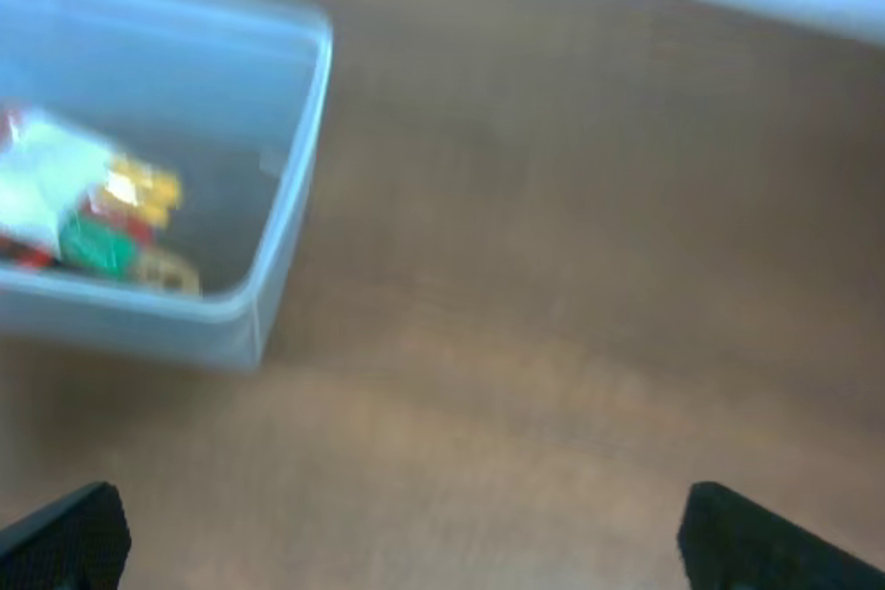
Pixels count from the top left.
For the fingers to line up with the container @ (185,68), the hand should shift 134 millimeters to the left.
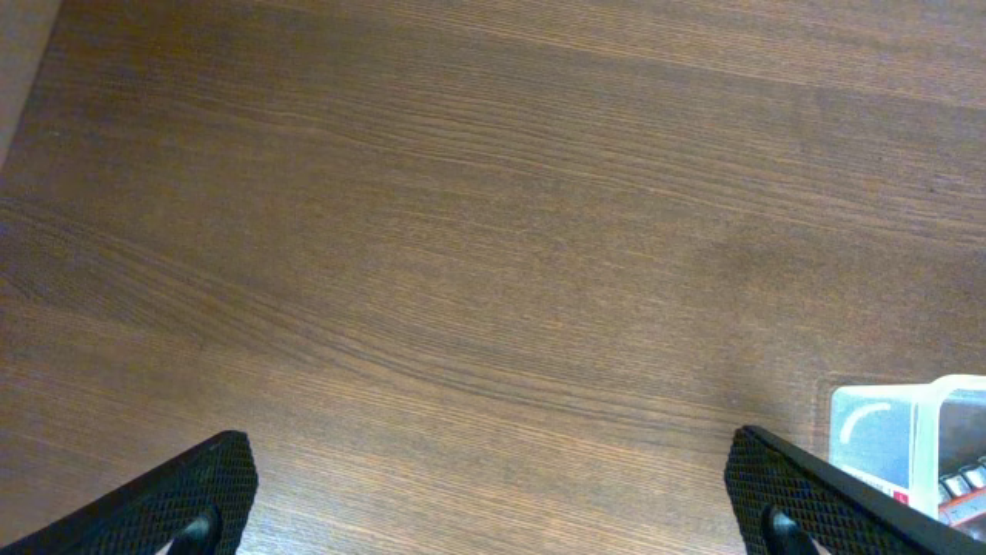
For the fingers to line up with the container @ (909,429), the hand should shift 270 millimeters to the right.
